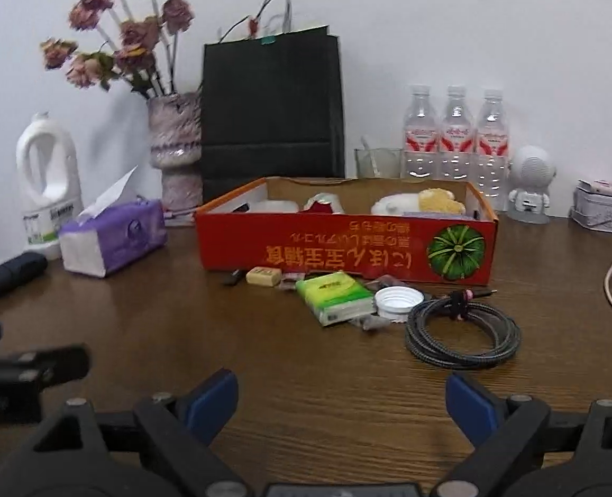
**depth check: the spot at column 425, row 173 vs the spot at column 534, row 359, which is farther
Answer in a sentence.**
It would be the spot at column 425, row 173.

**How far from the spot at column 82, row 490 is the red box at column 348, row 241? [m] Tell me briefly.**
0.352 m or so.

